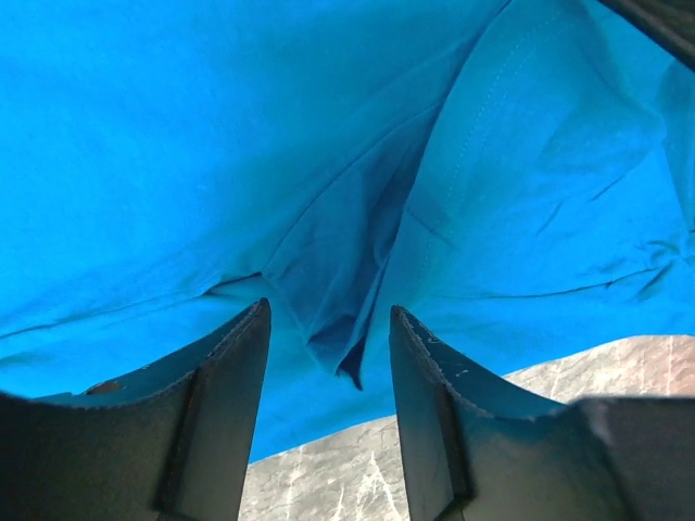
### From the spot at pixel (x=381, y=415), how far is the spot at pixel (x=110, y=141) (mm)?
174

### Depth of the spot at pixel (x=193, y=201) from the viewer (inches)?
6

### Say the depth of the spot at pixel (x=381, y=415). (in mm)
220

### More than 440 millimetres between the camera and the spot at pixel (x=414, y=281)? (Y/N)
N.

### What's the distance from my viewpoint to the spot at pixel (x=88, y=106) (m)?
0.13

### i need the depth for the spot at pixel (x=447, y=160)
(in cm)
17

